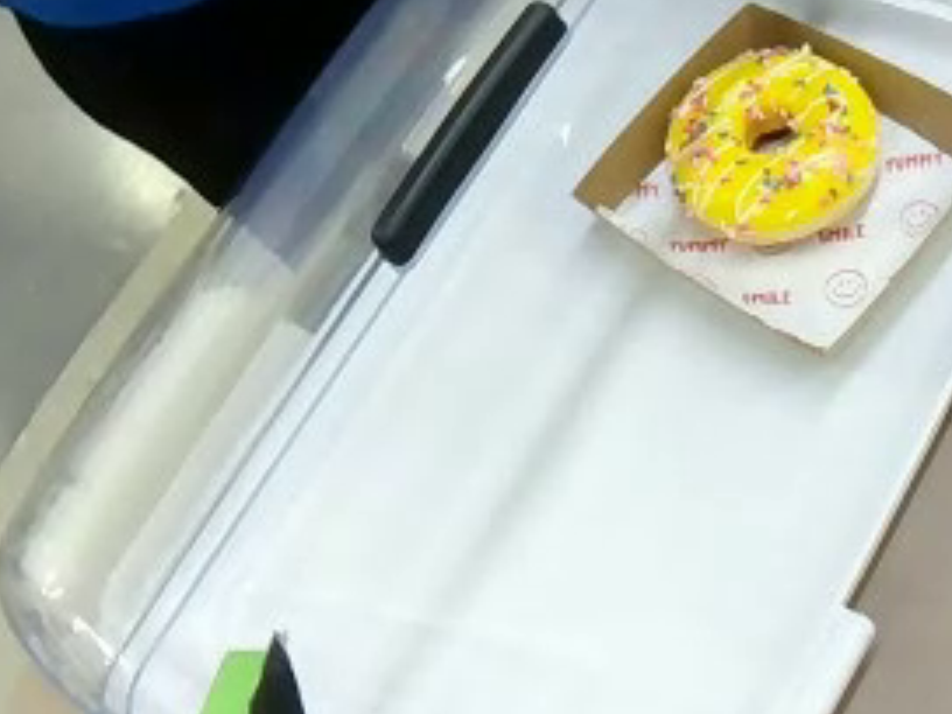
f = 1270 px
Someone wants to drag the white tray at (558, 516) to the yellow donut. Do they drag it right or left in the picture?
(A) left
(B) right
Answer: (B) right
Down or up in the picture: which way must the white tray at (558, 516) go to end up at the yellow donut?
(A) up
(B) down
Answer: (A) up
Would a 20 cm gap between the fingers be too small for the yellow donut?
(A) Yes
(B) No
Answer: (B) No
